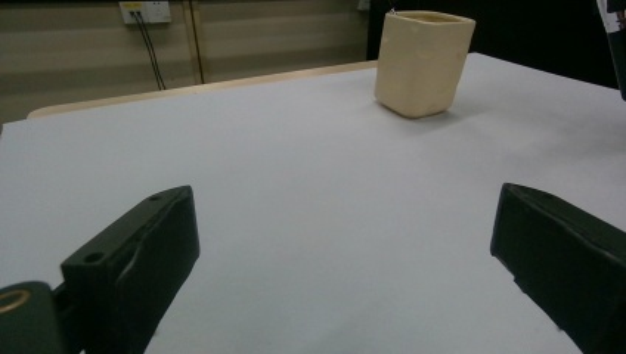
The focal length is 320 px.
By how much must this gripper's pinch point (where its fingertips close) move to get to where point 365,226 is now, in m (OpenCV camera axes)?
(0.028, 0.028, 0.120)

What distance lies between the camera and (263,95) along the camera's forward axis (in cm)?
43.7

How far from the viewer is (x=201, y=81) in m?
1.481

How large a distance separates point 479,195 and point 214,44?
56.40 inches

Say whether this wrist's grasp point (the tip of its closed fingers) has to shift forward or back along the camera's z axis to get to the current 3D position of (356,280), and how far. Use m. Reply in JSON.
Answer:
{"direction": "forward", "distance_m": 0.080}

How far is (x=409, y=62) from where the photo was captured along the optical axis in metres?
0.354

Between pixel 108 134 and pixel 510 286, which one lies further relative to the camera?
pixel 108 134

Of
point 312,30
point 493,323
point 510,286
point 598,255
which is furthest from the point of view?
point 312,30

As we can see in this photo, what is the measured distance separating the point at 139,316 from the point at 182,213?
25mm

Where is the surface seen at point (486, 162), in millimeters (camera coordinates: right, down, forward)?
(170, -14, 313)

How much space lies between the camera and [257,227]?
0.229 m

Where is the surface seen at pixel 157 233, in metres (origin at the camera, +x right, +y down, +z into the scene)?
(-0.034, 0.012, 0.069)

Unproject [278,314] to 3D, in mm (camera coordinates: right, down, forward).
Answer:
(-19, 75, 174)

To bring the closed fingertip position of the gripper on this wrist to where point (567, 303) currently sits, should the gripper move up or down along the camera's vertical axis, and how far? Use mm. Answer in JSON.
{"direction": "down", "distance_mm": 21}

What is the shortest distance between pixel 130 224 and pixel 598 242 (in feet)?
0.317

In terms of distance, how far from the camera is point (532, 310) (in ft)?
0.595

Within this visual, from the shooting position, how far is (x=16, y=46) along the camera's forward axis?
42.35 inches

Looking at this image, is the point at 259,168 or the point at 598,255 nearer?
the point at 598,255

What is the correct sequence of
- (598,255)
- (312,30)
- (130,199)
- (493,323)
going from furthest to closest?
(312,30) > (130,199) > (493,323) > (598,255)

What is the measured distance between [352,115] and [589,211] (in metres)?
0.245

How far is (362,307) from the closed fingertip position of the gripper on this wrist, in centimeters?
9.4

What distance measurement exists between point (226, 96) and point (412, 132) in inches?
9.62

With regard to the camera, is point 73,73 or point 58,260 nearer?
point 58,260

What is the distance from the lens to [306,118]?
381mm

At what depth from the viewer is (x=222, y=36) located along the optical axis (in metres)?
1.426

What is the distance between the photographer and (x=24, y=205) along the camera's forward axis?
238mm

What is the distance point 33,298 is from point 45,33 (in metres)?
1.459
